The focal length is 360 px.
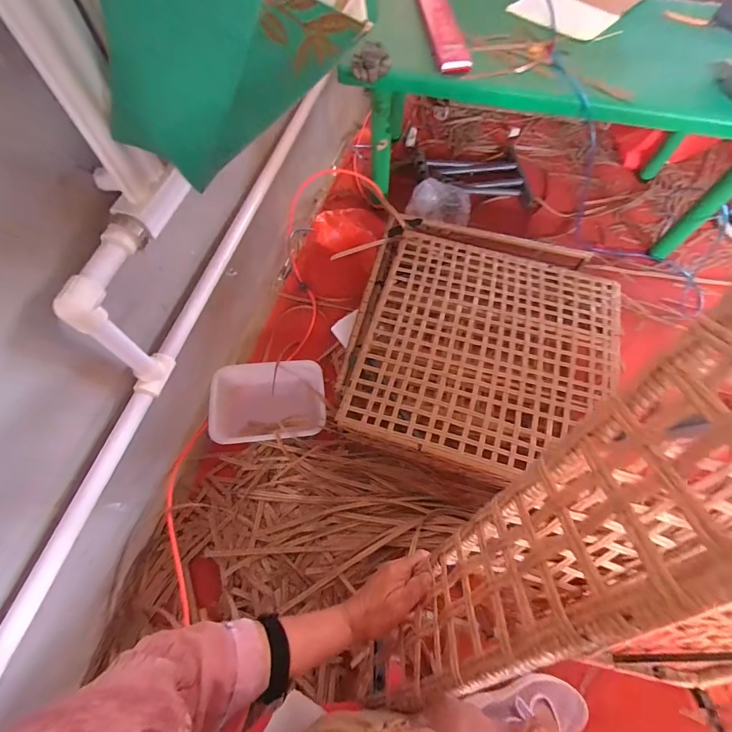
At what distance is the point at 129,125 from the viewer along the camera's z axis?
1.309 ft

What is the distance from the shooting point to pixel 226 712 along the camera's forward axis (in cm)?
31.6

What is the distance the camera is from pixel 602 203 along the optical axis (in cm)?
126.4

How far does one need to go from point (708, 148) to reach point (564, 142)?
1.704 ft

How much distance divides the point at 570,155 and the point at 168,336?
156.4 centimetres

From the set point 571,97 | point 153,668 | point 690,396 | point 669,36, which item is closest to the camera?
point 690,396

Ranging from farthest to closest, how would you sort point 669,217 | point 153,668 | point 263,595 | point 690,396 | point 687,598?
point 669,217 → point 263,595 → point 153,668 → point 690,396 → point 687,598

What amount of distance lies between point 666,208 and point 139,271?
161.9 centimetres

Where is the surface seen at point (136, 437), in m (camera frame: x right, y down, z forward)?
(-0.376, 0.118, 0.587)

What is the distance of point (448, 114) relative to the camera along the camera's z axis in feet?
4.834

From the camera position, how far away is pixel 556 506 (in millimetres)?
276

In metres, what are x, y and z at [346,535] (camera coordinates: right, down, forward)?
(-0.042, 0.369, 0.780)

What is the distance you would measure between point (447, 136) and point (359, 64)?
68.6cm

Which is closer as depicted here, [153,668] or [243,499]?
[153,668]

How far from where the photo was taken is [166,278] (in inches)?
25.08

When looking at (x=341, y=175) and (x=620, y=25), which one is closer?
(x=620, y=25)

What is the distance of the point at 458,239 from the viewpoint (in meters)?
1.066

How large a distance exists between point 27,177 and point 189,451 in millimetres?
553

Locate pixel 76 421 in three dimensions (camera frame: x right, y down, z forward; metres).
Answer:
(-0.427, 0.082, 0.529)

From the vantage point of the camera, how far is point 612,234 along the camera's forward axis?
1222 millimetres

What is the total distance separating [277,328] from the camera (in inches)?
39.20

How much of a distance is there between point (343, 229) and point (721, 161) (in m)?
1.449

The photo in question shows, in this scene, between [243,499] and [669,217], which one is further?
[669,217]
